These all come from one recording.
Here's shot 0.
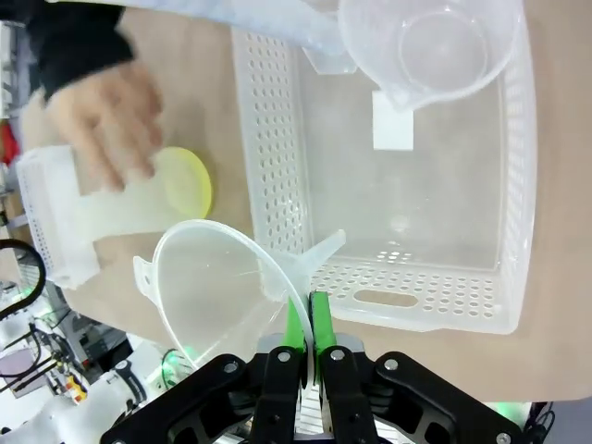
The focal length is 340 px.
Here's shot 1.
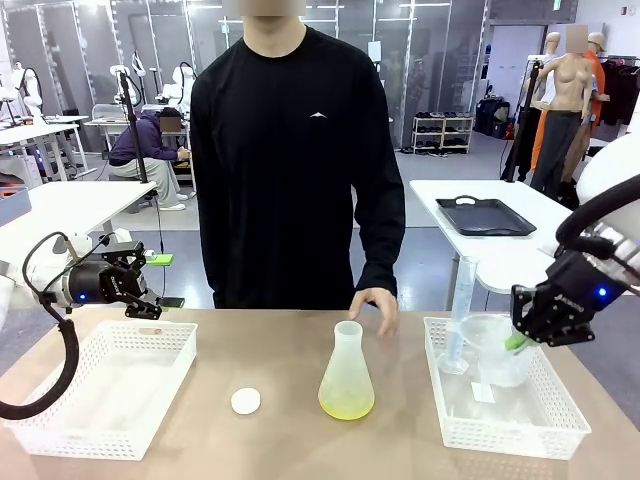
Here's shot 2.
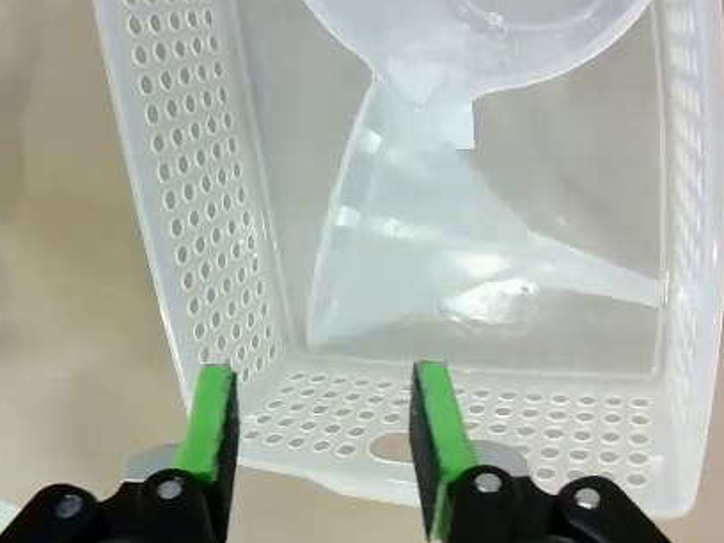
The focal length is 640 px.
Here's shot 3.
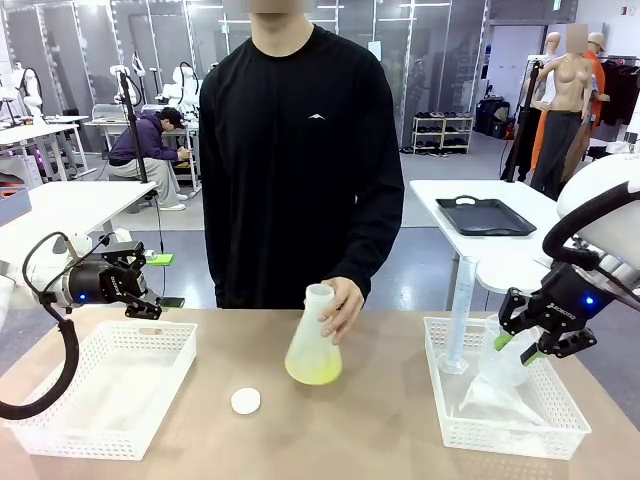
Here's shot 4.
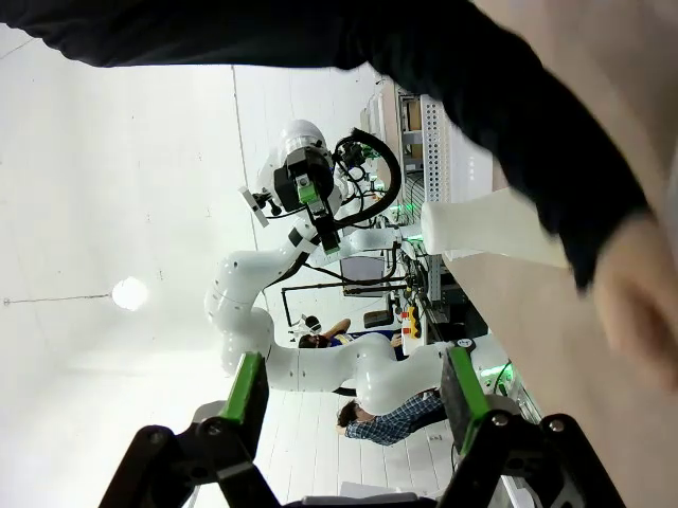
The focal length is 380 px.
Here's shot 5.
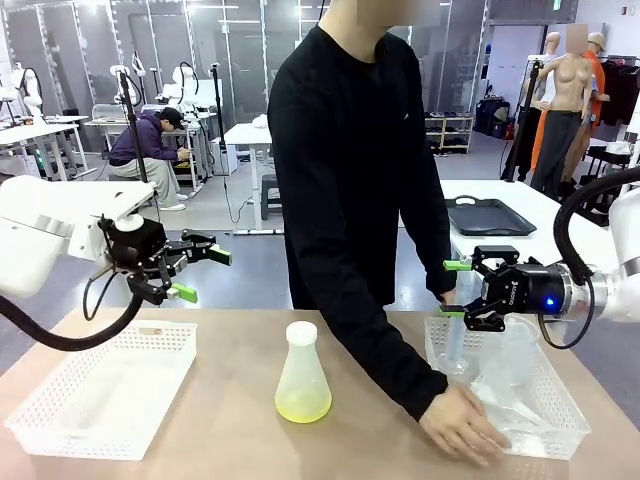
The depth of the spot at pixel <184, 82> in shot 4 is 141.8 in.
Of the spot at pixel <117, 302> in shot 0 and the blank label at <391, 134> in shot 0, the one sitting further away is the spot at pixel <117, 302> in shot 0.
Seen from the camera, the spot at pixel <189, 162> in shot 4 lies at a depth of 154.4 in.
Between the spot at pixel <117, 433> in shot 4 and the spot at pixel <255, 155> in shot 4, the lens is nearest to the spot at pixel <117, 433> in shot 4.
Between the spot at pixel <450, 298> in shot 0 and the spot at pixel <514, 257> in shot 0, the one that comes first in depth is the spot at pixel <514, 257> in shot 0.
